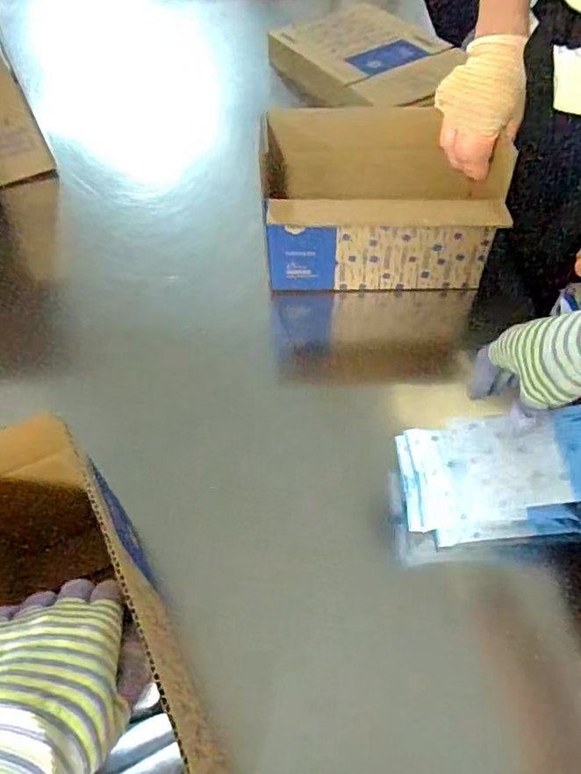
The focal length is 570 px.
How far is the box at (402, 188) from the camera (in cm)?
63.8
